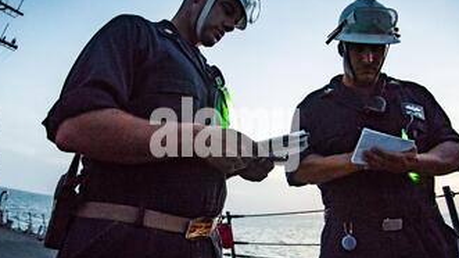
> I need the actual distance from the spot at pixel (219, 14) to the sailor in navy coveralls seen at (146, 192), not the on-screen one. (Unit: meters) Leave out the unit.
0.67
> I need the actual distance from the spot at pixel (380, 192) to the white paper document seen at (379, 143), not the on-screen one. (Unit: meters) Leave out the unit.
0.19
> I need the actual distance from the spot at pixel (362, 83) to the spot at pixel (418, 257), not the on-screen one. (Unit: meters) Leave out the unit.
0.72
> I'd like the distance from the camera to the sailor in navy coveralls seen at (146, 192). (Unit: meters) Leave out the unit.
1.10
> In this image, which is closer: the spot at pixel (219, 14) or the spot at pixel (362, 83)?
spot at pixel (219, 14)
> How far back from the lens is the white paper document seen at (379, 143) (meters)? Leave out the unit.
1.39
